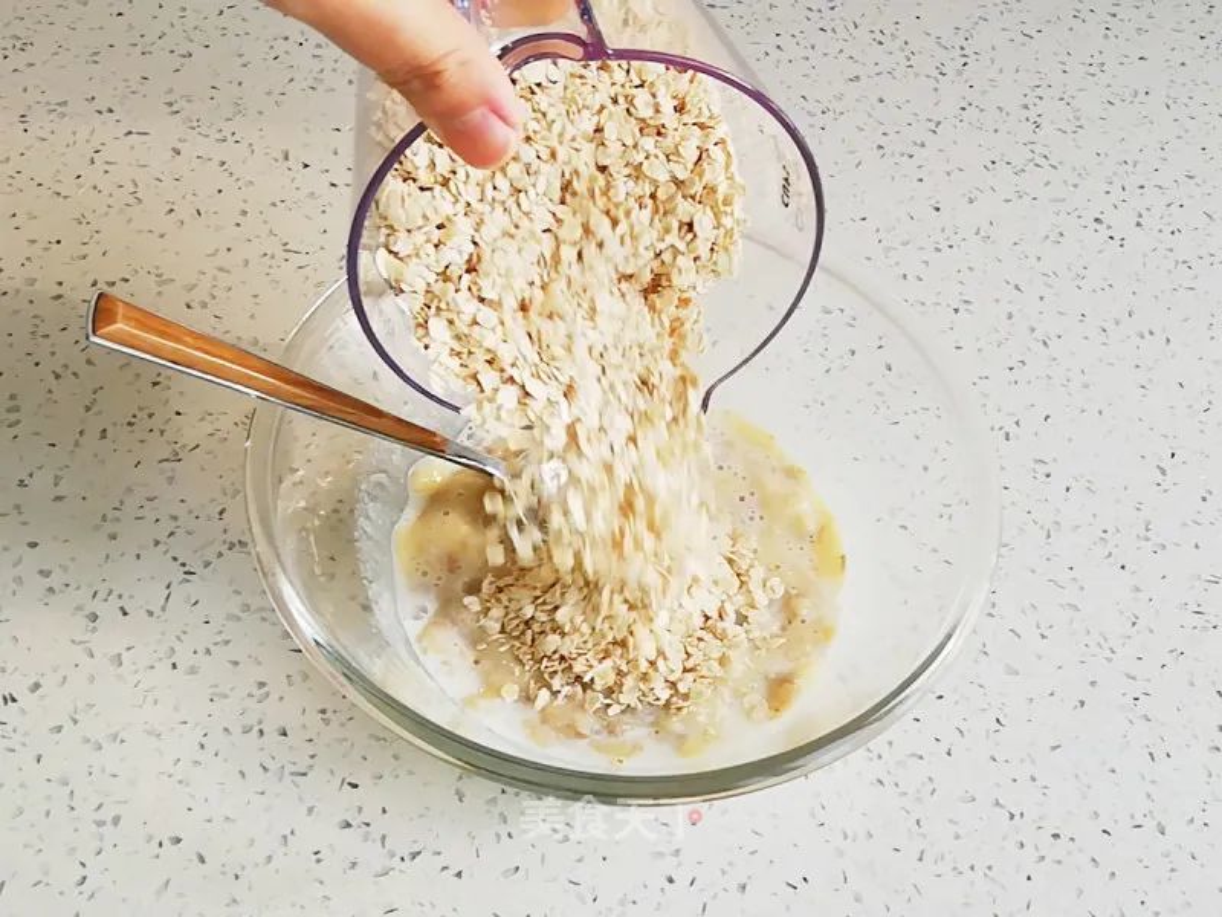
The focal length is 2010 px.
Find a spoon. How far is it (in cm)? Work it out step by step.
Location: (261, 378)
Edges: (90, 314), (503, 469)
Apparent size = √((503 - 90)² + (469 - 314)²) = 441 px
Physical size ≈ 12.4 cm
Distance from the camera = focal length · physical size / apparent size = 2010 · 12.4 / 441 = 56.5 cm
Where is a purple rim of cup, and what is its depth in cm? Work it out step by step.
Location: (585, 54)
Edges: (352, 233), (796, 127)
Apparent size = √((796 - 352)² + (233 - 127)²) = 456 px
Physical size ≈ 11.9 cm
Distance from the camera = focal length · physical size / apparent size = 2010 · 11.9 / 456 = 52.5 cm
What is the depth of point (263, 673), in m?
0.60
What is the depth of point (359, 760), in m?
0.59
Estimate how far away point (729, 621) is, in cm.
61.5
